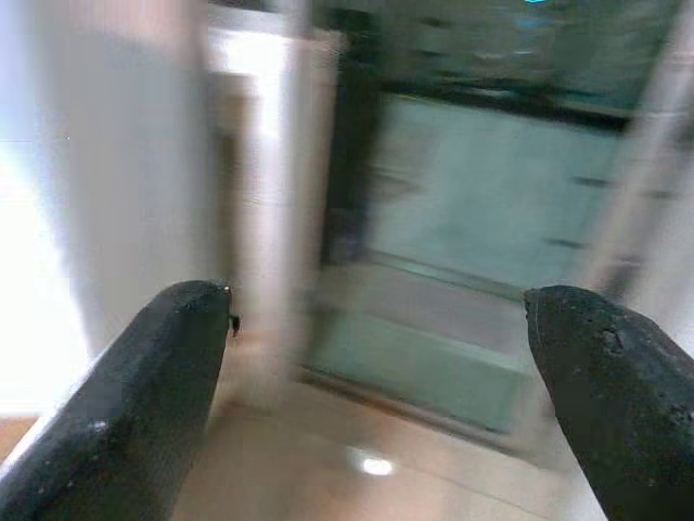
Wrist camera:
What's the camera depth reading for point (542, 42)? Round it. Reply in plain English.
86 centimetres from the camera.
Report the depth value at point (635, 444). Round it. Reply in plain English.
Its depth is about 7 centimetres.
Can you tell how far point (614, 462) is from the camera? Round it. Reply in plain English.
Maybe 7 centimetres.
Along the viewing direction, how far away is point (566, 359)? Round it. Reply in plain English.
Approximately 8 centimetres.
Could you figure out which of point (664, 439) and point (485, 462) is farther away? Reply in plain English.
Point (485, 462) is the more distant one.
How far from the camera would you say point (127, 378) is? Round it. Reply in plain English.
Approximately 6 centimetres.
